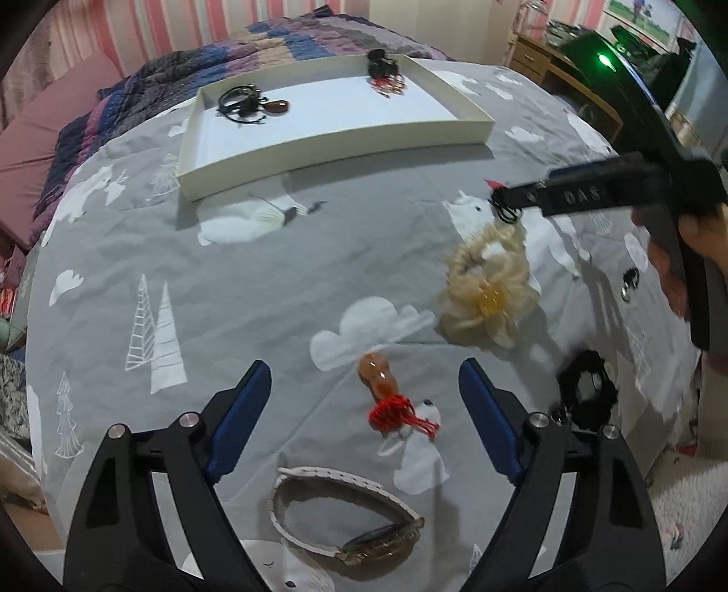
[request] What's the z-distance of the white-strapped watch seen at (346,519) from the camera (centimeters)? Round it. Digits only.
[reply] 12
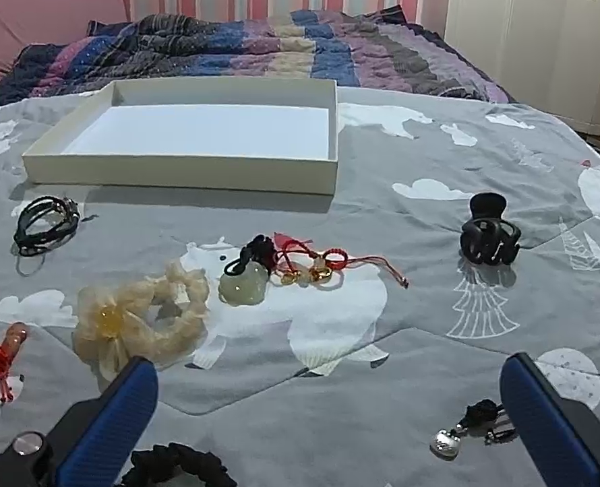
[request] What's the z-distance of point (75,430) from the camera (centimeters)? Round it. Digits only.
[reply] 7
